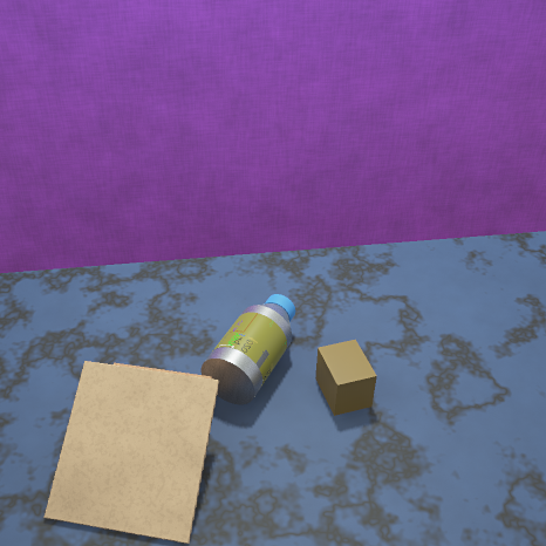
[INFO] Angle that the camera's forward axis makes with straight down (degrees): 51
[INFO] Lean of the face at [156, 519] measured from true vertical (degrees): 62
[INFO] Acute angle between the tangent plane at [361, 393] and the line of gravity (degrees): 0
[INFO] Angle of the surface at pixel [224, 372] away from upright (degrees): 0
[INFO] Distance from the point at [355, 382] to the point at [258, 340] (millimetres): 91
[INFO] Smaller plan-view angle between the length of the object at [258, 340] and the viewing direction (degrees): 25
